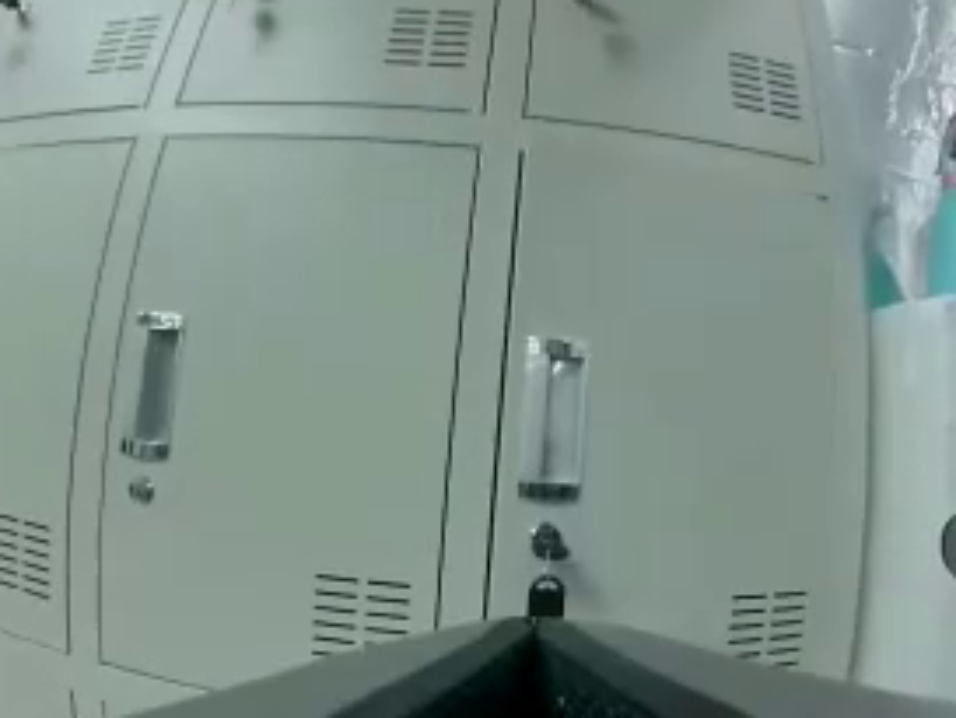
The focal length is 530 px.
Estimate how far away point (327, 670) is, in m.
0.080
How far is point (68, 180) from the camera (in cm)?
34.0
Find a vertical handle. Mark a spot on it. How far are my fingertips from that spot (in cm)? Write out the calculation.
Where the fingertips would meet: at (572, 610), depth ~ 11.0 cm
Vertical handle: at (555, 411), depth ~ 34.9 cm
Forward = object depth - fingertip depth = 34.9 - 11.0 = 23.9 cm
Right of the fingertips ~ 0.5 cm
Down from the fingertips ~ -2.4 cm
Straight-line distance = sqrt(forward**2 + right**2 + down**2) = sqrt(23.9**2 + 0.5**2 + (-2.4)**2) = 24.0 cm
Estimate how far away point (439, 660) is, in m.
0.087
